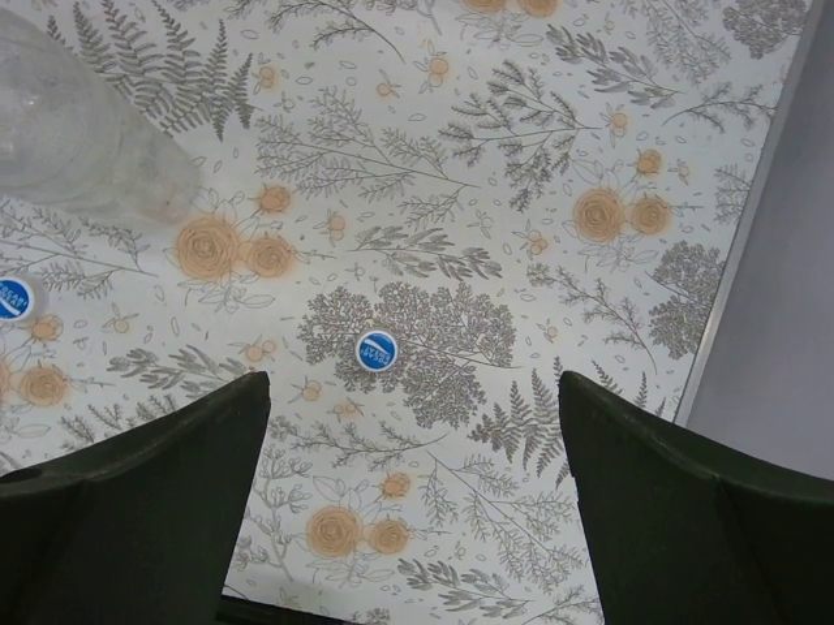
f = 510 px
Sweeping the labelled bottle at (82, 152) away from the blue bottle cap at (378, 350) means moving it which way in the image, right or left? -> Left
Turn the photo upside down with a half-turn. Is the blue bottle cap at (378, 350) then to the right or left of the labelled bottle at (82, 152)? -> Left
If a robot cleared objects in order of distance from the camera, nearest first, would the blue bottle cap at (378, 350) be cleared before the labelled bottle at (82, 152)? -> No
